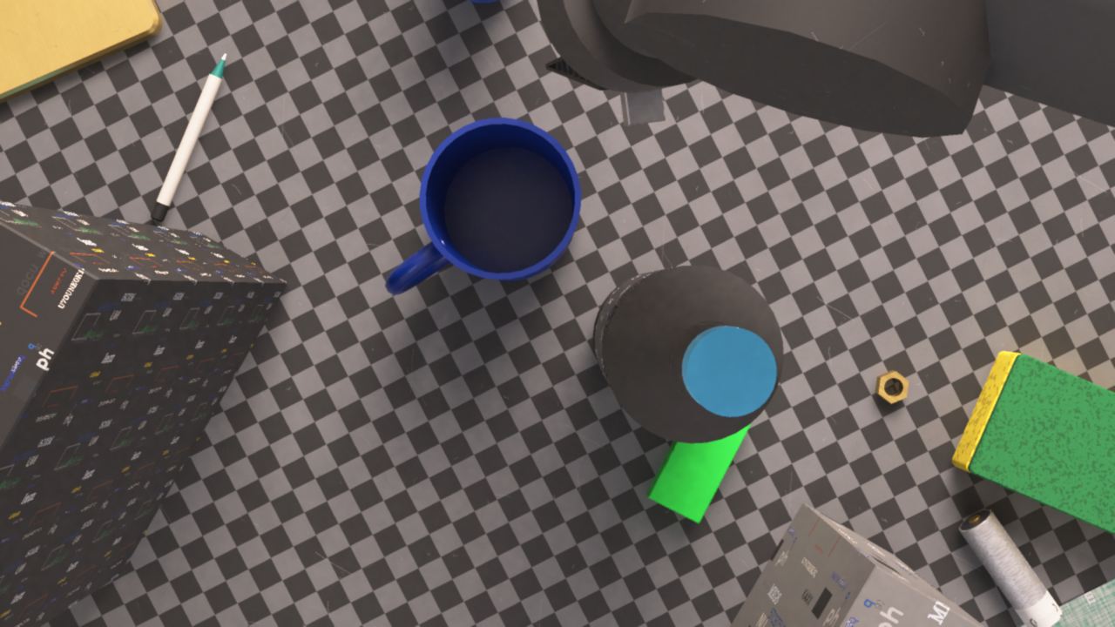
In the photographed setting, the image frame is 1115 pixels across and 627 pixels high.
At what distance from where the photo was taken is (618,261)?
722mm

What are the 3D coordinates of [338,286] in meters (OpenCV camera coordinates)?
(-0.125, -0.015, 0.722)

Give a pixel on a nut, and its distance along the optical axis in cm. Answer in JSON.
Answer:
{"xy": [901, 390], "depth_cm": 71.8}

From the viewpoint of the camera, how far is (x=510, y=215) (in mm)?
717

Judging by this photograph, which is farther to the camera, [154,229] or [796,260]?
[796,260]

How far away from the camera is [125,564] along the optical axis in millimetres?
719

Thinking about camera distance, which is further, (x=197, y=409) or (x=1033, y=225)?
(x=1033, y=225)

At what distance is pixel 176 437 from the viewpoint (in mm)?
665

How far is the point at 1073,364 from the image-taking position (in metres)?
0.723

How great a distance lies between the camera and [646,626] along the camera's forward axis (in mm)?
726

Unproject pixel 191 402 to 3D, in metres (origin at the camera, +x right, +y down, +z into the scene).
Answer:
(-0.189, 0.046, 0.654)

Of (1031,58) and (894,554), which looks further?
(894,554)

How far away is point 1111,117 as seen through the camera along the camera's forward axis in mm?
321

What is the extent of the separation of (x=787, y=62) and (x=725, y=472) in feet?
1.372

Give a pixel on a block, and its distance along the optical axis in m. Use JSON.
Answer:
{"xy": [693, 475], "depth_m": 0.706}

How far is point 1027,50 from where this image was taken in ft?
1.014

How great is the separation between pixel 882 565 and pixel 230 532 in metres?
0.366

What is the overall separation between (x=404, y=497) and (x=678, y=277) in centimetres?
27.0

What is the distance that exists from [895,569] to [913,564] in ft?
0.414
